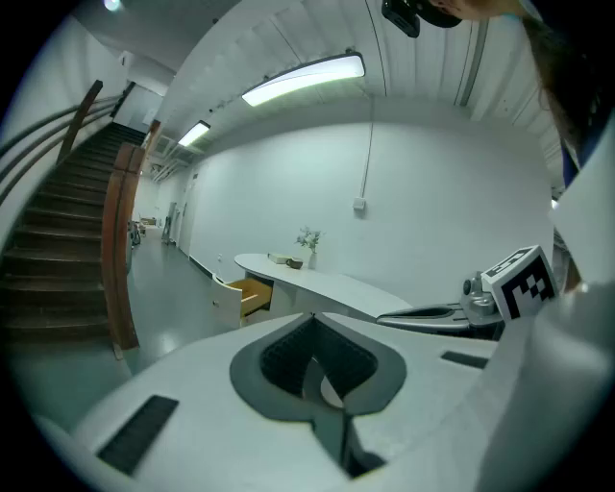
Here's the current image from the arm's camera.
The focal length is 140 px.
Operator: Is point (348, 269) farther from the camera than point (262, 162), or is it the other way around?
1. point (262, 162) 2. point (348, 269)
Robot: 1
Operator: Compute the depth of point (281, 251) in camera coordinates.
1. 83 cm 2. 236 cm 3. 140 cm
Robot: 3
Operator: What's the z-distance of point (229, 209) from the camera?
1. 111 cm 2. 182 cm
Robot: 2
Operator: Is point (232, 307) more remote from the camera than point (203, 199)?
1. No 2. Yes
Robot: 1
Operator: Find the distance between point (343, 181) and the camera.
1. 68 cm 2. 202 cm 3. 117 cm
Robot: 3
